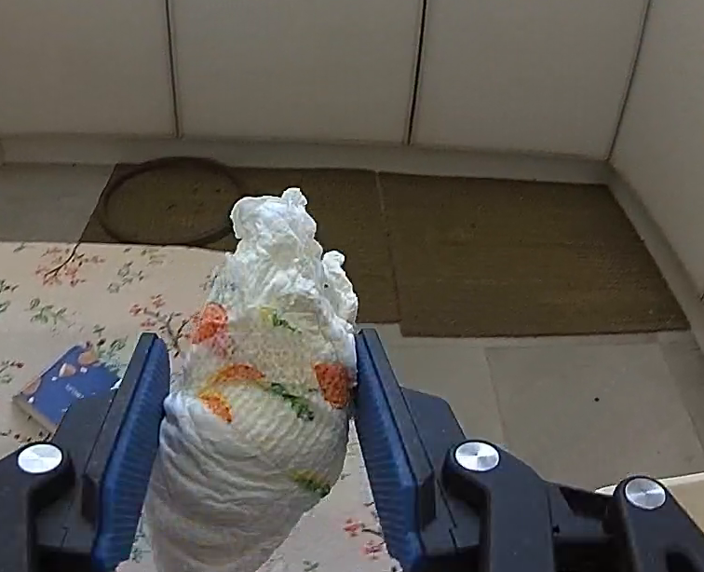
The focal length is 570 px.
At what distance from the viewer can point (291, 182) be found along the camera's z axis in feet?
3.354

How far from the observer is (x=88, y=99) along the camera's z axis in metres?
0.892

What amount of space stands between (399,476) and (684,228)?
0.885 m

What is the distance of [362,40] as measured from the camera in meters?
0.854

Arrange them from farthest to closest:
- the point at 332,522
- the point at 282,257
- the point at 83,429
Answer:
the point at 332,522, the point at 282,257, the point at 83,429

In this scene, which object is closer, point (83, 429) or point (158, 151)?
point (83, 429)

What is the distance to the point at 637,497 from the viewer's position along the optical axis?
7.5 cm

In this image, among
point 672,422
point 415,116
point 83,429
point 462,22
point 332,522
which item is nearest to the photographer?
point 83,429

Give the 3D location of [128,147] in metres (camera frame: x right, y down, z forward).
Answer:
(-0.413, -0.254, 0.989)

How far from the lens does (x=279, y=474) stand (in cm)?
10.3

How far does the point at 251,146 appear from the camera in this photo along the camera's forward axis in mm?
1006

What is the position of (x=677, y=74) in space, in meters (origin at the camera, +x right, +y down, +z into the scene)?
(0.538, -0.310, 0.772)

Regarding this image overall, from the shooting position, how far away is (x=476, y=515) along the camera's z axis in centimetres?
7.8

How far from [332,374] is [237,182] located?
94.5 cm

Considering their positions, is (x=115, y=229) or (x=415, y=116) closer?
(x=115, y=229)

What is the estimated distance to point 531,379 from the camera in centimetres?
75.0

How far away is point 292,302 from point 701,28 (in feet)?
2.888

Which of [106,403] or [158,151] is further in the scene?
[158,151]

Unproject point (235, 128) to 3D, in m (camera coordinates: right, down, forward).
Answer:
(-0.200, -0.273, 0.955)

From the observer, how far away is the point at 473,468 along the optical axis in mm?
83

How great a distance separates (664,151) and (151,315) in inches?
32.82

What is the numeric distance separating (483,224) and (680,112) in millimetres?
395

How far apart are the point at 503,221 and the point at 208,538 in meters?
0.957
